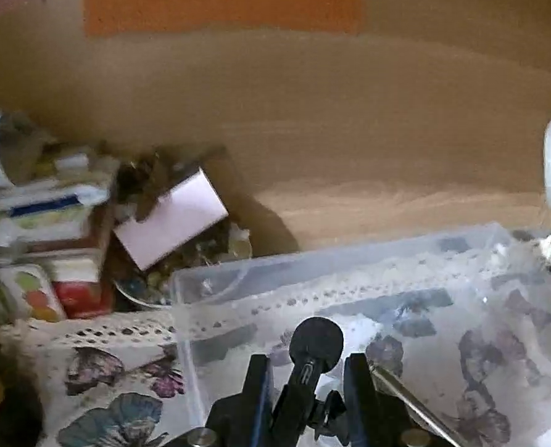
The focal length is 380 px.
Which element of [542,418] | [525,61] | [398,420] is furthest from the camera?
[525,61]

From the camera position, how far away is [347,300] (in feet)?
0.974

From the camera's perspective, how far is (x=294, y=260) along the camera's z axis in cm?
23.0

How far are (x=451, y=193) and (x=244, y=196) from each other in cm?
22.5

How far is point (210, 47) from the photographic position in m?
0.254

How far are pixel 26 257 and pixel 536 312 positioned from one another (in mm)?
401

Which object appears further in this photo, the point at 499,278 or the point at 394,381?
the point at 499,278

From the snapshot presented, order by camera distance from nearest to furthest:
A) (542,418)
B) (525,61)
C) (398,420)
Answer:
(398,420), (542,418), (525,61)

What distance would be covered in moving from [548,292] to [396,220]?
180 mm

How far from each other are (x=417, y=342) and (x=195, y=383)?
181 millimetres

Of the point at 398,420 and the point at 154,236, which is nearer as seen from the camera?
the point at 398,420

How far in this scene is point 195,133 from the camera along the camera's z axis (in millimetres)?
289

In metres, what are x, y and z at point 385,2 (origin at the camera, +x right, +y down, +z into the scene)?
(0.082, -0.180, 0.258)

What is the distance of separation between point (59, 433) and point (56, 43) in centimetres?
26.1

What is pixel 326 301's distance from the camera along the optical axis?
0.966ft

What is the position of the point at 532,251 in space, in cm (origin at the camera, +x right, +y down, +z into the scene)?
(28.3, 2.3, 34.9)

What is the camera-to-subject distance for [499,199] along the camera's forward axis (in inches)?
15.96

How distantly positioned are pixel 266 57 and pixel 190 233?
14.2 centimetres

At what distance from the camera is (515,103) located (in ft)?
1.092

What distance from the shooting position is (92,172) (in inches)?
8.44

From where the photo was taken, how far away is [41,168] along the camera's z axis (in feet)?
0.690

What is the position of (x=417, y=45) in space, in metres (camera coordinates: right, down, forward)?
(0.116, -0.156, 0.283)

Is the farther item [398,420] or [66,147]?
[66,147]
